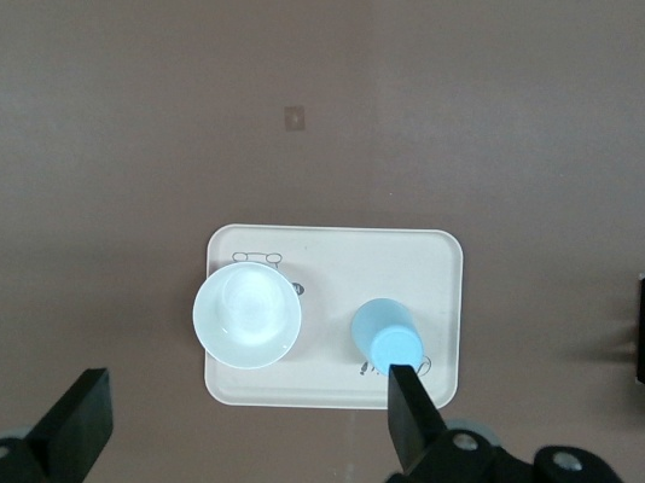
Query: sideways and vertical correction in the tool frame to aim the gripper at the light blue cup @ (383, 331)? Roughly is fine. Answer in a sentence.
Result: In the end effector's frame, pointing the fingers straight at the light blue cup @ (383, 331) calls for a shift of 12 cm to the right and 10 cm down.
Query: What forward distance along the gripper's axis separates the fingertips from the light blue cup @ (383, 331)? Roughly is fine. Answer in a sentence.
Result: The light blue cup @ (383, 331) is 31 cm ahead.
